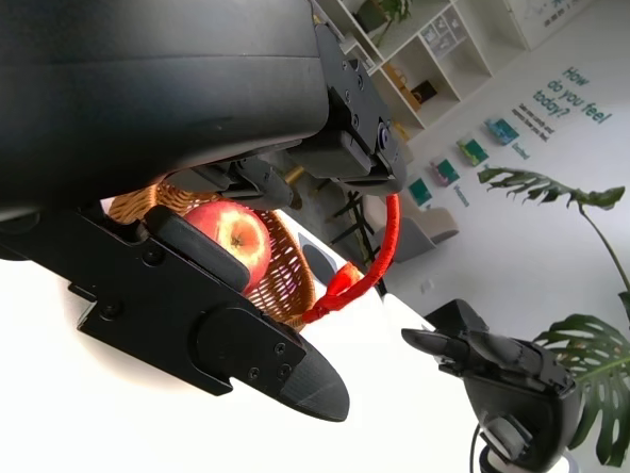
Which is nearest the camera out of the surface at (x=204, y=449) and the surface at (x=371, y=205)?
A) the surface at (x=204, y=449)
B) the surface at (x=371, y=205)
A
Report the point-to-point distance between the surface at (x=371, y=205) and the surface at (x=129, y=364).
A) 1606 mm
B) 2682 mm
B
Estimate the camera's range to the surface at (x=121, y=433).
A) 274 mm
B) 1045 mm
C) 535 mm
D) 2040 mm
A
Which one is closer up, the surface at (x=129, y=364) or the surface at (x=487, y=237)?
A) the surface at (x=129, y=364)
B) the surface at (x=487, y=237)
A
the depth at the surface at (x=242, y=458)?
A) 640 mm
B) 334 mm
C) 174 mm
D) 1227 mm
B
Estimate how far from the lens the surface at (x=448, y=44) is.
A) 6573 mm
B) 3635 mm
B
